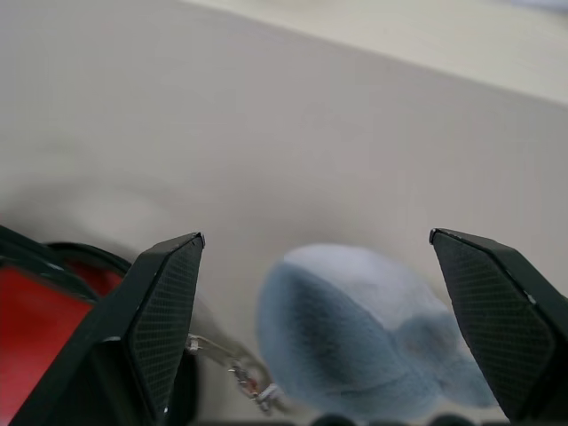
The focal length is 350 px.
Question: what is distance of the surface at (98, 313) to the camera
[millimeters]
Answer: The surface at (98, 313) sits about 64 mm away.

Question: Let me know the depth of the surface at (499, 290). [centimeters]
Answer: Approximately 7.3 cm.

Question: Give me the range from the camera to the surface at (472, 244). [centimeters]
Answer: Close to 8.6 cm.

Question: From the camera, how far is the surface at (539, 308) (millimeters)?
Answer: Roughly 64 mm from the viewpoint.

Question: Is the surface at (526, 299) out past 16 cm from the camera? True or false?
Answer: false

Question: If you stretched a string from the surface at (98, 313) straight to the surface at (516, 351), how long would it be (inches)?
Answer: About 3.2 in.

